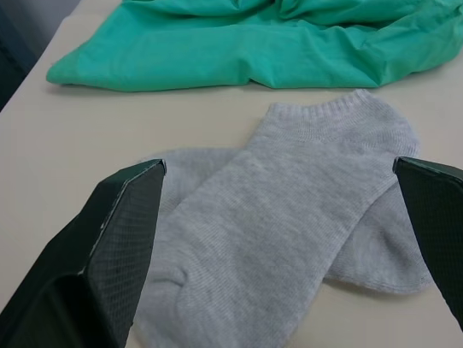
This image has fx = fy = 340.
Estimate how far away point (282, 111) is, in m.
0.236
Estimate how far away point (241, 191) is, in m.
0.178
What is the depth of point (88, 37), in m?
0.364
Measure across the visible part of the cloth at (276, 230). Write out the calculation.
Real span ~ 7.6 cm
Endpoints: (205, 182), (329, 266)
Apparent span = sqrt((329 - 205)**2 + (266 - 182)**2) = 150 px
